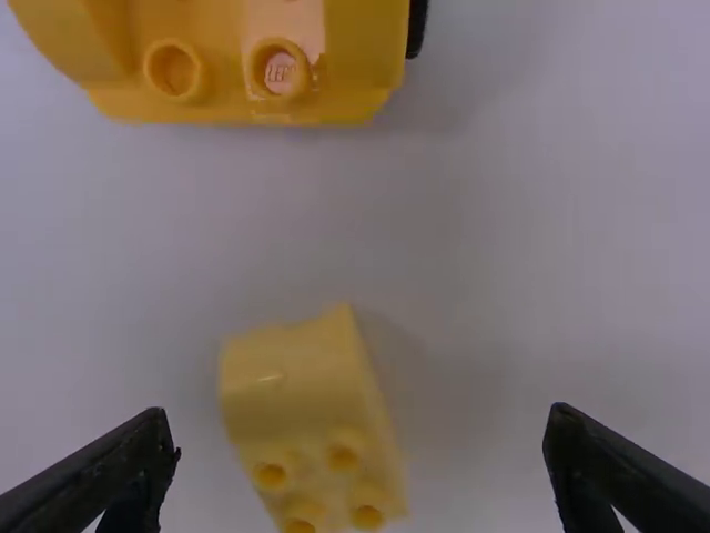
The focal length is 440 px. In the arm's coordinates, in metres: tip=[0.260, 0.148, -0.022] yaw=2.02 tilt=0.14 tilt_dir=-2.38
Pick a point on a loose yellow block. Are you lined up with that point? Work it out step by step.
Loose yellow block: at (301, 389)
Spot straight below the gripper: (359, 431)
Offset right in the image ≈ -0.011 m
Offset up in the image ≈ 0.013 m
Image right, in the arm's axes = (cos(yaw), sin(yaw)) = (cos(2.02), sin(2.02)) = (-0.434, 0.901)
Image up, in the arm's axes = (-sin(yaw), cos(yaw)) = (-0.901, -0.434)
Move = offset right × image right + offset up × image up = -0.011 × (-0.434, 0.901) + 0.013 × (-0.901, -0.434) = (-0.007, -0.016) m
Goal = tip + move = (0.260, 0.148) + (-0.007, -0.016) = (0.253, 0.132) m
Length of the move = √((-0.007)² + (-0.016)²) = 0.017 m
Lined up (within 0.02 m)? 0.017 < 0.02, so yes
